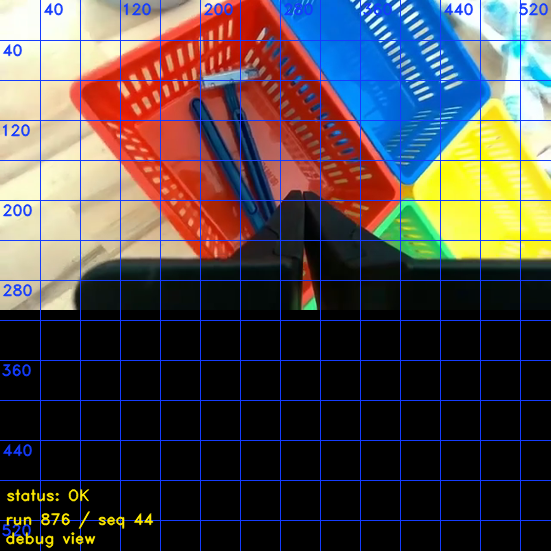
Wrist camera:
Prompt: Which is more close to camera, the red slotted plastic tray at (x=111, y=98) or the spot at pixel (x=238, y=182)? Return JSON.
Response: {"estimate": "red slotted plastic tray at (x=111, y=98)"}

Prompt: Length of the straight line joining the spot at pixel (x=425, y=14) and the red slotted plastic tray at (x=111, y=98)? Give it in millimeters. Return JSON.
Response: {"estimate_mm": 217}

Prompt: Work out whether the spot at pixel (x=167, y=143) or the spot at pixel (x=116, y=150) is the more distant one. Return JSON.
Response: {"estimate": "spot at pixel (x=167, y=143)"}

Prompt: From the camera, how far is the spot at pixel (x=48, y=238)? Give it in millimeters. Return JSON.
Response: {"estimate_mm": 156}

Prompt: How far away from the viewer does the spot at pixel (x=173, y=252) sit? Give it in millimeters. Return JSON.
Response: {"estimate_mm": 176}

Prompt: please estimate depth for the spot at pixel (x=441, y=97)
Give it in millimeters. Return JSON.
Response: {"estimate_mm": 228}

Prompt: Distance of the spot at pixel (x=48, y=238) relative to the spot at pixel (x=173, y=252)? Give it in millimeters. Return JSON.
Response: {"estimate_mm": 68}

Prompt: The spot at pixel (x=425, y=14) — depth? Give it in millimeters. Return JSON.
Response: {"estimate_mm": 204}

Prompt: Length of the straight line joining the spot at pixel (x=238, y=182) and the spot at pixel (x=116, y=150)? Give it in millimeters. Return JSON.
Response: {"estimate_mm": 75}

